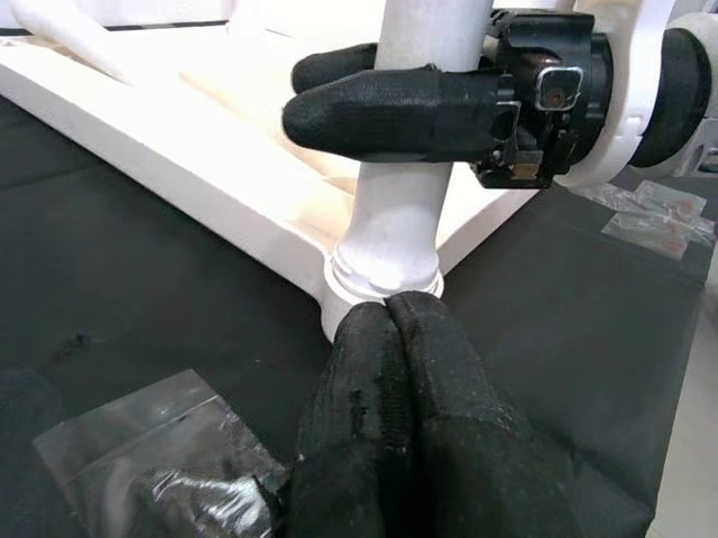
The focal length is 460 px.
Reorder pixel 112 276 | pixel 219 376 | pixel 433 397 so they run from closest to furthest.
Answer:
pixel 433 397
pixel 219 376
pixel 112 276

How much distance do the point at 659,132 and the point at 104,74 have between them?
0.44 m

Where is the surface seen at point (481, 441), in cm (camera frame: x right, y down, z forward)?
(1.5, 2.2, 5.6)

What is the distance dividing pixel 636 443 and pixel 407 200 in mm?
154

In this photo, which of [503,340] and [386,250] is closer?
[386,250]

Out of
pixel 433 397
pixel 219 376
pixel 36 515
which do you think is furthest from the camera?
pixel 219 376

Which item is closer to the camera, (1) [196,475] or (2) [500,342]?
(1) [196,475]

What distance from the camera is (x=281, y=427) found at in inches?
7.26

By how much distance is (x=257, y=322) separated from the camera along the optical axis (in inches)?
9.05

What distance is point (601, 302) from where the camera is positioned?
29.6 cm

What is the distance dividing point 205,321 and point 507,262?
0.20 m

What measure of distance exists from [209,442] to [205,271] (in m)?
0.11

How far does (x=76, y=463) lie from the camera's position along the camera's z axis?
16.0 centimetres

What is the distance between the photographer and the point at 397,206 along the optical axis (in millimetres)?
171

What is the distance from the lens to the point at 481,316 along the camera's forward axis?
26.4 centimetres

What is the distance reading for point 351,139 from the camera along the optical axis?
5.47 inches

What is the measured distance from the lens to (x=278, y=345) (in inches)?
8.62

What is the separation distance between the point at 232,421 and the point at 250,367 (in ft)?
0.10

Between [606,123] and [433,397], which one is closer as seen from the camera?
[433,397]

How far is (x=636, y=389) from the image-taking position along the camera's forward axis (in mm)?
233

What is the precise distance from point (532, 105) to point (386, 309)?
0.09 metres

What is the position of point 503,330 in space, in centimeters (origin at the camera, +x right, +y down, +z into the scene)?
(7.9, 3.7, 25.7)

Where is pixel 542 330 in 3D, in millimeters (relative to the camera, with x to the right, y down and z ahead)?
(103, 37, 262)
